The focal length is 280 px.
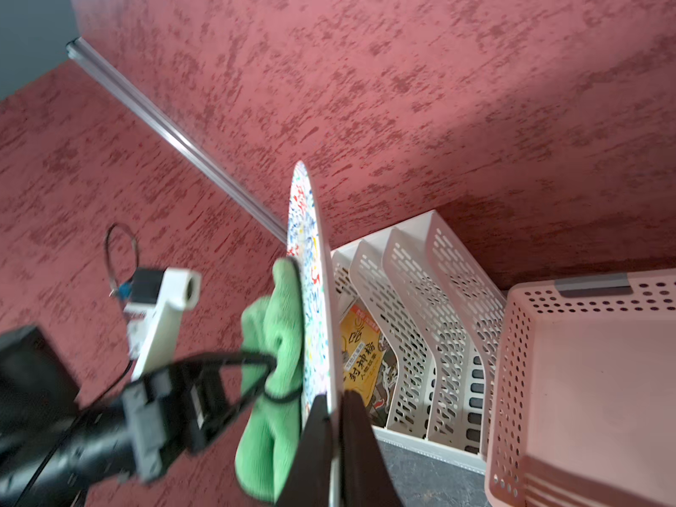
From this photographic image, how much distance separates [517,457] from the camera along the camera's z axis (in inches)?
15.63

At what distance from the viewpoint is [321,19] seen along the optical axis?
13.89 inches

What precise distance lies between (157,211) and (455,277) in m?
0.693

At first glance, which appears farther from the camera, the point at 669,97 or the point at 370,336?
the point at 370,336

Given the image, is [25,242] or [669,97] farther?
[25,242]

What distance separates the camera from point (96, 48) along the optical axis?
620mm

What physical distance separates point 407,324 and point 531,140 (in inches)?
14.39

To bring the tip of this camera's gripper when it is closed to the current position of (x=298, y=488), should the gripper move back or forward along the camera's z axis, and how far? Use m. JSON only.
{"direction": "back", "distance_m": 0.036}

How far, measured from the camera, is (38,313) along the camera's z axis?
0.559 meters

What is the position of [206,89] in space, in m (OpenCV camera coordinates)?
(-0.259, -0.302, 0.551)

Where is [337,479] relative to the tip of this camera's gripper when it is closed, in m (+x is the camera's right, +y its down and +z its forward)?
(0.001, 0.003, -0.025)

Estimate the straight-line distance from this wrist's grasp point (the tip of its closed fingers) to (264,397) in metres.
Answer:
0.168

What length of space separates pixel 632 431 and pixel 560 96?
1.230ft

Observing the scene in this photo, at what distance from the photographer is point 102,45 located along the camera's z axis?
602mm

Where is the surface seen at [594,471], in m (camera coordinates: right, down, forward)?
(0.311, 0.247, 0.354)

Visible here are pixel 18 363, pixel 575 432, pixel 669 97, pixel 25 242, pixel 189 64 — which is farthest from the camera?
pixel 25 242

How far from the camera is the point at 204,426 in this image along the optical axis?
0.218 m

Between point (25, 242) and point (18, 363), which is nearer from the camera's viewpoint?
point (18, 363)

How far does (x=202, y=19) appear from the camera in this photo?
1.415 feet

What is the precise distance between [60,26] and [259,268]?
2.106 feet

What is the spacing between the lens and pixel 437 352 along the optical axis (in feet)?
1.634

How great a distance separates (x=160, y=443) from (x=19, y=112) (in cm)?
77.3

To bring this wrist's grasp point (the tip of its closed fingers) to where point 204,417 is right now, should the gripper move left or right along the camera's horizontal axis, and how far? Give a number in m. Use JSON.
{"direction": "left", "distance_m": 0.103}

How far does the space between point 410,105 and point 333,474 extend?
412 mm

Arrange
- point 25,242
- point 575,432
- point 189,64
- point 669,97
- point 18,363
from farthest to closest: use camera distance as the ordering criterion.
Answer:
point 25,242 > point 189,64 > point 575,432 > point 669,97 > point 18,363

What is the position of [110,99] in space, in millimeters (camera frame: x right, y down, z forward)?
(-549, -345, 669)

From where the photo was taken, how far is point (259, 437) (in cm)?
23.9
